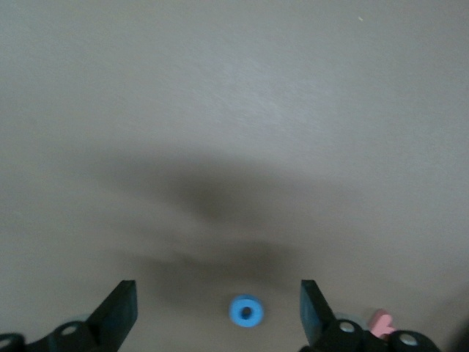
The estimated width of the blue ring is 27 millimeters.
